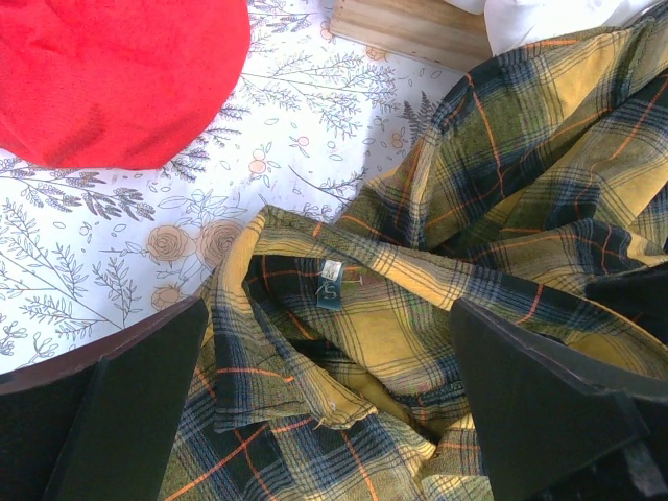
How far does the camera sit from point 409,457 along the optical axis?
23.0 centimetres

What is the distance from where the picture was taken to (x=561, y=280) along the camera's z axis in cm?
25.3

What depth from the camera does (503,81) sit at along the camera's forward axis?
0.847 feet

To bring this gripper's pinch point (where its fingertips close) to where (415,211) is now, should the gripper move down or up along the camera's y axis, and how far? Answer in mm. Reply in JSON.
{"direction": "up", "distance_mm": 47}

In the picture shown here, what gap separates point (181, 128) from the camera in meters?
0.289

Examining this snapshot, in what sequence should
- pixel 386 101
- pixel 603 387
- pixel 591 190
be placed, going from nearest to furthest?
pixel 603 387 → pixel 591 190 → pixel 386 101

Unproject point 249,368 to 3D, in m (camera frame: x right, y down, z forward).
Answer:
(-0.044, 0.057, 0.205)

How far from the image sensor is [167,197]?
0.974ft

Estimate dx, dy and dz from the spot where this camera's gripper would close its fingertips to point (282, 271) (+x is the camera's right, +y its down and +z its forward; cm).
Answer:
(-3.0, -0.9, 10.2)

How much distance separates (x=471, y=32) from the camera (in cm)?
30.8

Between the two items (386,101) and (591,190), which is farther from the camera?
(386,101)

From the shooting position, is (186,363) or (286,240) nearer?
(186,363)

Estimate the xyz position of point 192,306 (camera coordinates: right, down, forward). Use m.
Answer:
(-0.049, 0.017, 0.138)

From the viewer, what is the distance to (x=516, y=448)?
3.85 inches

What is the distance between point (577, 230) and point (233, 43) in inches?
11.12

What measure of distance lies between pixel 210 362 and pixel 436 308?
14.9 cm

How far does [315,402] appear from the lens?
0.658 feet

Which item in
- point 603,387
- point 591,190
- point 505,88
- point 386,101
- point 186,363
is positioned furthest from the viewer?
point 386,101

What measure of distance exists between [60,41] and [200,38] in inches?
3.53

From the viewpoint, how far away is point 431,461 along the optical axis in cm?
22.5

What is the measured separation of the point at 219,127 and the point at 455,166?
183 millimetres

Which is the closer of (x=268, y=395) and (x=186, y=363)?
(x=186, y=363)

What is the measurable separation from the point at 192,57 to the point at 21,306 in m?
0.206

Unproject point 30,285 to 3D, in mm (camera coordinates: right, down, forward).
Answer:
(-208, 20, 273)

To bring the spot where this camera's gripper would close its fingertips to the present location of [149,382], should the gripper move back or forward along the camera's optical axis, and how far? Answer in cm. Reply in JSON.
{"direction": "back", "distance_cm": 4.4}

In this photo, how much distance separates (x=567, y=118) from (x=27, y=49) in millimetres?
357

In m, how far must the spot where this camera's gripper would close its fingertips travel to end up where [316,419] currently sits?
0.078
